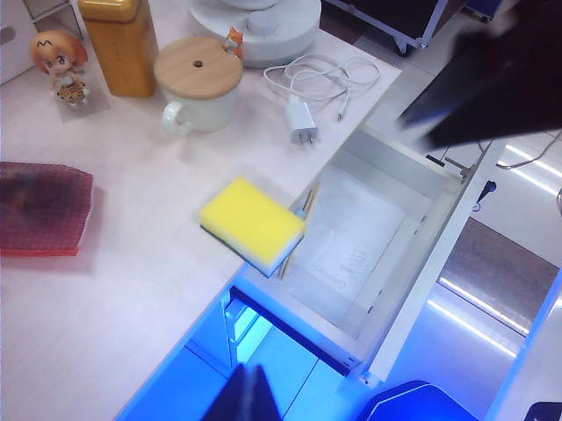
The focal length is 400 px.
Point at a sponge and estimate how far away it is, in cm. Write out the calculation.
Position in the image: (255, 225)
Edge pixels: (216, 196), (289, 252)
Span in pixels = √((289 − 216)² + (252 − 196)²) = 92 px
Physical span ≈ 10.4 cm
Depth = focal length × physical span / span in pixels = 400 × 10.4 / 92 = 45.2 cm
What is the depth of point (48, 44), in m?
0.455
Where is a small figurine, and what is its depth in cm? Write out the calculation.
Position in the image: (57, 53)
Edge pixels: (50, 75), (86, 53)
Span in pixels = √((86 − 50)² + (75 − 53)²) = 42 px
Physical span ≈ 5.0 cm
Depth = focal length × physical span / span in pixels = 400 × 5.0 / 42 = 47.6 cm
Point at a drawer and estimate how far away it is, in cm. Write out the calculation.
Position in the image: (389, 214)
Edge pixels: (302, 344), (403, 145)
Span in pixels = √((403 − 302)² + (344 − 145)²) = 223 px
Physical span ≈ 37.3 cm
Depth = focal length × physical span / span in pixels = 400 × 37.3 / 223 = 66.9 cm
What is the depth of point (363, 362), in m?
0.475
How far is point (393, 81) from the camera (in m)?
0.626
